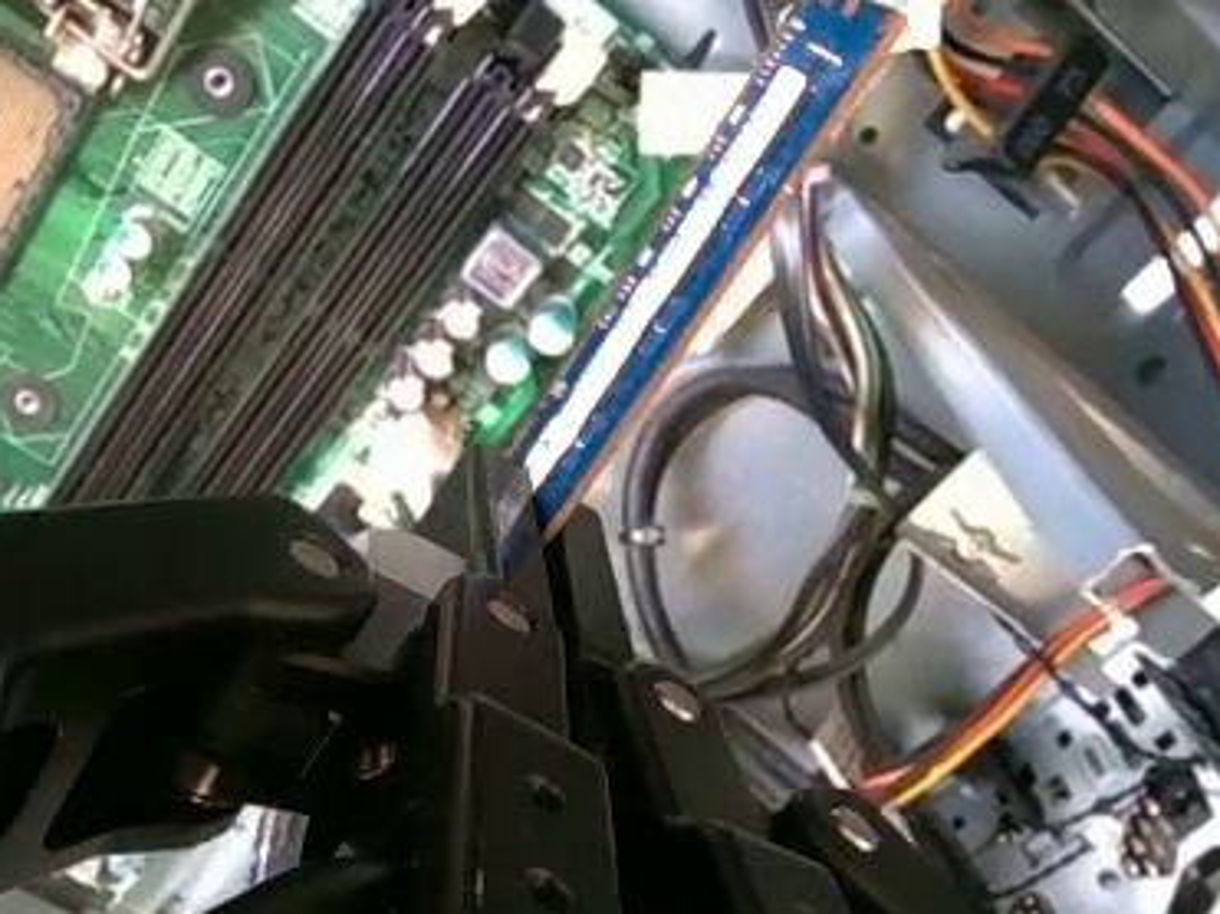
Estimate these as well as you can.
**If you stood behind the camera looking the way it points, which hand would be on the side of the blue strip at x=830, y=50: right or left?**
right

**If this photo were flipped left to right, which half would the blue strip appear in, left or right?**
left

